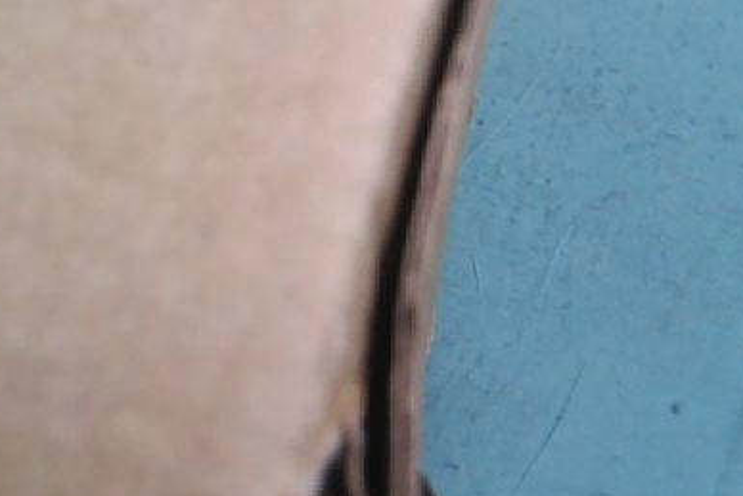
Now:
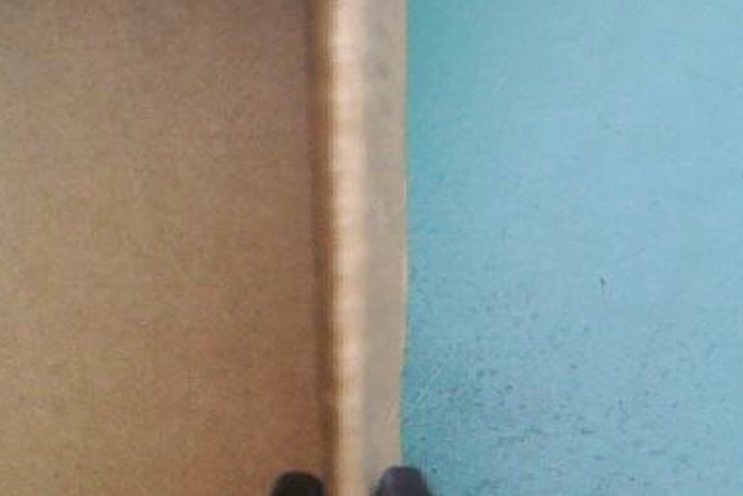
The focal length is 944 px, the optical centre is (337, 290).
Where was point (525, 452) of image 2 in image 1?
[658, 160]
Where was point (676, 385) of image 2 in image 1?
out of view
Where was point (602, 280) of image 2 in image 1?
out of view
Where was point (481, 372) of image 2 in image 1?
[599, 70]
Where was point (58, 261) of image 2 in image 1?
out of view
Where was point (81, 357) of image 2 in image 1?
out of view
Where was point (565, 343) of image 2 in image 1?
[696, 40]
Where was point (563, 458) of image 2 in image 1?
[704, 166]
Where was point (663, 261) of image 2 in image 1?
out of view
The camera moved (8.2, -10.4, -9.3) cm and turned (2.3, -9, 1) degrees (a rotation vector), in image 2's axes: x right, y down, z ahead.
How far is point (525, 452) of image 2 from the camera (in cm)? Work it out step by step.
Match in image 1: (658, 160)
Lens distortion: small
With the camera's turn undone = (658, 160) rotated by (-2.3, 9, -1) degrees = (830, 184)
Parallax in x = 830 - 525 = 305 px
Pixels from centre = 830 - 337 = 493 px
Depth = (focal length * move right - pixels from centre * move ahead) / parallax = (944 * 8.2 - 493 * (-9.3)) / 305 = (7740.8 - (-4584.9)) / 305 = 12325.7 / 305 = 40.4 cm
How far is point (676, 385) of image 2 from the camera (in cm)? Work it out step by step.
Match in image 1: out of view, so can't triangulate
Depth ≈ 40.8 cm
